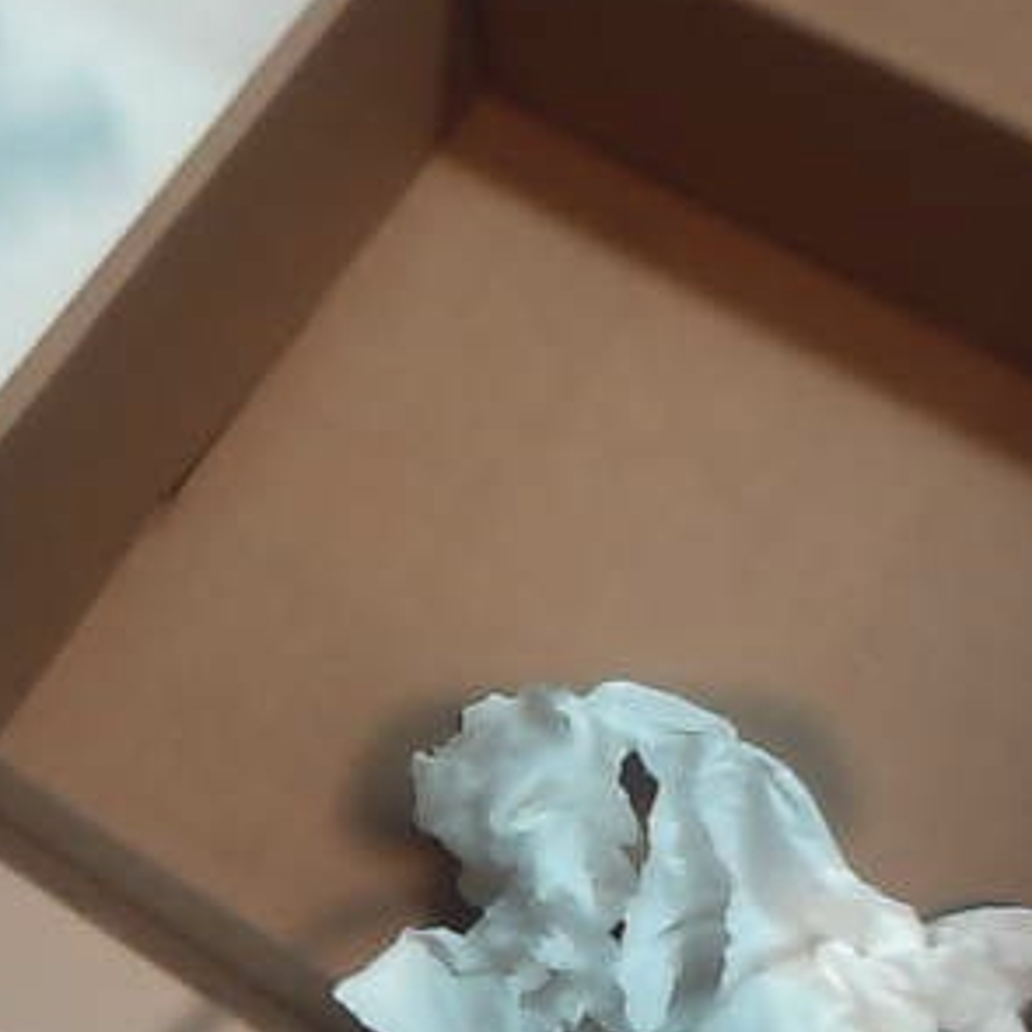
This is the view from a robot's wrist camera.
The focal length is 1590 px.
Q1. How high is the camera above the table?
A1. 11.5 inches

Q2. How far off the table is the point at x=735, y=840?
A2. 1.7 inches

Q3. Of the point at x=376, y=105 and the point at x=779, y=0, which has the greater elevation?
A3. the point at x=779, y=0

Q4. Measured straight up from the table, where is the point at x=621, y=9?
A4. 1.7 inches

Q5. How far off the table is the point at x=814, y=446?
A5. 0.0 inches

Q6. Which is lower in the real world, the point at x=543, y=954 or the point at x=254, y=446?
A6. the point at x=254, y=446

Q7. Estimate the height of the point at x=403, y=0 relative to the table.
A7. 1.8 inches

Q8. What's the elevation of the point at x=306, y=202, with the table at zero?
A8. 1.2 inches

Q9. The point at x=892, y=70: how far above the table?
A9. 2.4 inches

